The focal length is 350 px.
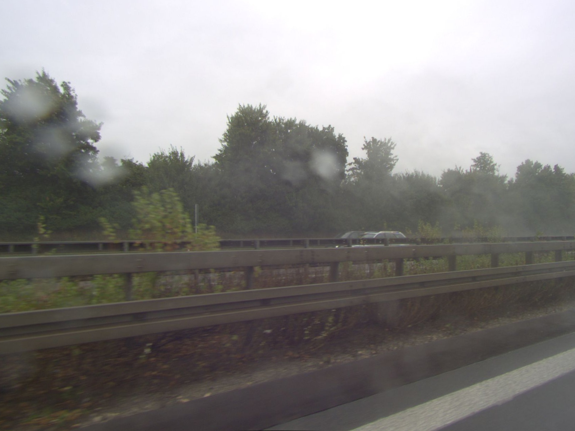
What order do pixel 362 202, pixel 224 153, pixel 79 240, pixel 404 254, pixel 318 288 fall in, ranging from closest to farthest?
pixel 318 288 < pixel 404 254 < pixel 79 240 < pixel 224 153 < pixel 362 202

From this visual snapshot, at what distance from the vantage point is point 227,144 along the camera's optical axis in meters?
31.5

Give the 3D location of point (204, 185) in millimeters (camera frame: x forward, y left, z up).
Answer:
(30495, 7169, 2521)

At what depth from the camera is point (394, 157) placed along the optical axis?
146 feet

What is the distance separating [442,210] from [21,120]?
44.2 meters

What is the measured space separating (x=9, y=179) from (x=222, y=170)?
1530 cm

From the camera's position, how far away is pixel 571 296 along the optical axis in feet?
25.0

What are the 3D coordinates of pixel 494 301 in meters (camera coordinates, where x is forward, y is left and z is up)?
(6.36, -3.67, -1.47)

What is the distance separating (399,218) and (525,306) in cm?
3625

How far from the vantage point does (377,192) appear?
39.3 m

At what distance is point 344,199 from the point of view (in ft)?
130

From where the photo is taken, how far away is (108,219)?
994 inches

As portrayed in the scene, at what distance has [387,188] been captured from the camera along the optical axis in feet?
135

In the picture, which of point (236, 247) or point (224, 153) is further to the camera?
point (224, 153)

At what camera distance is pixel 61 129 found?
77.9ft

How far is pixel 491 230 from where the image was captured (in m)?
12.2

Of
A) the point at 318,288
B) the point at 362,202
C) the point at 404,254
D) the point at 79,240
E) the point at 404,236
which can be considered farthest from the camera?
the point at 362,202

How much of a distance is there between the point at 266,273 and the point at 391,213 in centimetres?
3762

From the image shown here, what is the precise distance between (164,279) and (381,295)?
9.51 feet

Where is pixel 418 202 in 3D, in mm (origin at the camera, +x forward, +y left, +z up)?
(43502, -15892, 1589)

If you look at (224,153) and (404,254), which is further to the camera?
(224,153)

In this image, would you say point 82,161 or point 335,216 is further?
point 335,216

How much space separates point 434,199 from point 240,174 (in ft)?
85.5
